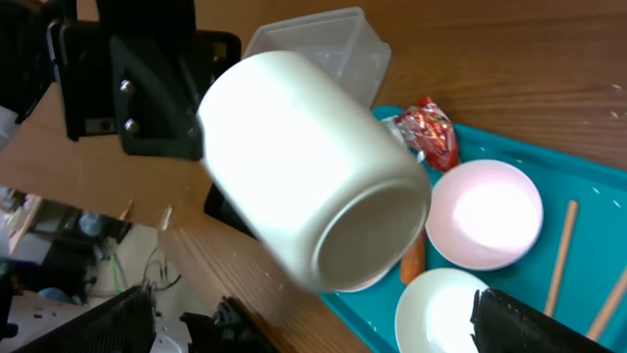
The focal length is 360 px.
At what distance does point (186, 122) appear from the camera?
147 mm

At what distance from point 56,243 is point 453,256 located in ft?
12.032

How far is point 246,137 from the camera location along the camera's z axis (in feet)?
0.410

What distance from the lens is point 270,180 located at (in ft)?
0.384

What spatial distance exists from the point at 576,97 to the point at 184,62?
1.398 ft

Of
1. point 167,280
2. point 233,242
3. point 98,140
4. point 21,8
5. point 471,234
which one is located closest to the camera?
point 21,8

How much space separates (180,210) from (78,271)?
2962 mm

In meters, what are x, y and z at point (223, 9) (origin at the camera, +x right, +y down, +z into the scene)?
(-0.242, -0.448, 0.946)

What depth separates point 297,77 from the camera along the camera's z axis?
0.133 meters

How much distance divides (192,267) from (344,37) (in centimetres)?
59.4

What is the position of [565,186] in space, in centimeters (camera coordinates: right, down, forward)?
(26.6, 1.0, 37.1)

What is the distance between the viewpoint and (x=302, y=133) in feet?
0.382

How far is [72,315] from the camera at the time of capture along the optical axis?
1.162 feet

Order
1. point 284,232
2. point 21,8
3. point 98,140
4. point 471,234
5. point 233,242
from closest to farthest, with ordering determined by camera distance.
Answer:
1. point 284,232
2. point 21,8
3. point 471,234
4. point 233,242
5. point 98,140

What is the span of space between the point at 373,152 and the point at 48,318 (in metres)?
0.376

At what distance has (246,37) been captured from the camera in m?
1.004

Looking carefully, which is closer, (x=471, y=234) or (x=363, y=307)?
(x=471, y=234)

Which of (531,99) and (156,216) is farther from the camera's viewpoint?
(156,216)

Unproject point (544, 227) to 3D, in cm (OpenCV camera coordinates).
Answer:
(24.4, 5.4, 37.1)

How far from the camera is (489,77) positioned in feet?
1.573

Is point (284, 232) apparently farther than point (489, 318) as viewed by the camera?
Yes

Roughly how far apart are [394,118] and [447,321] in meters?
0.280

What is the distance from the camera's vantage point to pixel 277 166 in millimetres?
116
